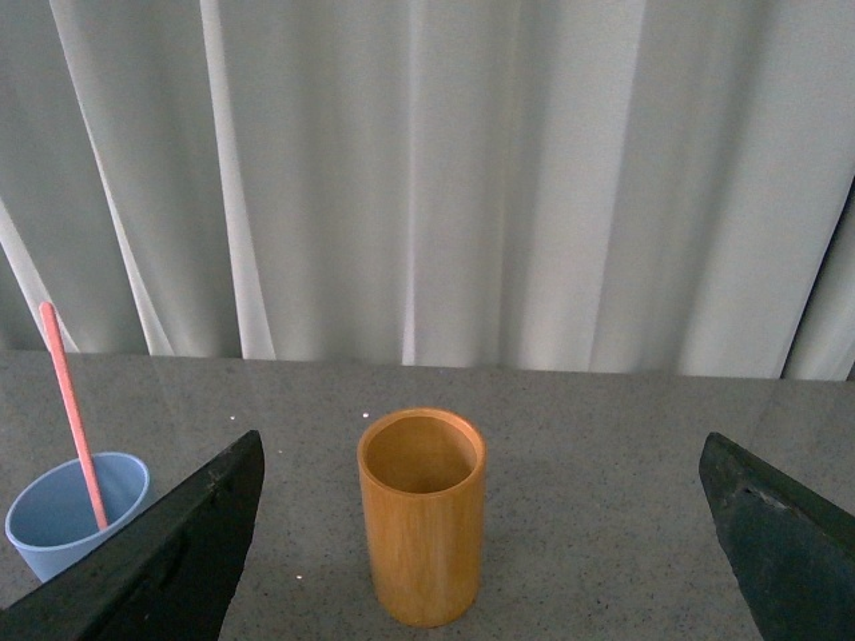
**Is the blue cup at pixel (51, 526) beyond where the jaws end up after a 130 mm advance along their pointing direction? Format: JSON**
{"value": true}

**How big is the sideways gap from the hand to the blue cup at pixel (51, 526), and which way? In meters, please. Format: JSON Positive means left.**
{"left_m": 0.264}

